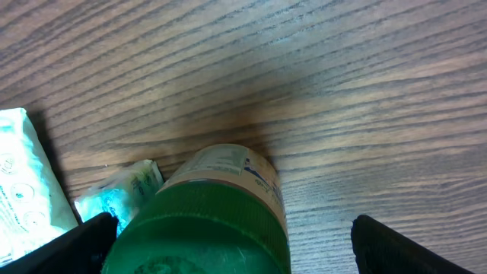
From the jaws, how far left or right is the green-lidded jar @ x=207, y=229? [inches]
0.4 to the left
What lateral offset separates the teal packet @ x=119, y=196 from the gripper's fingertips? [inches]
2.3 to the left
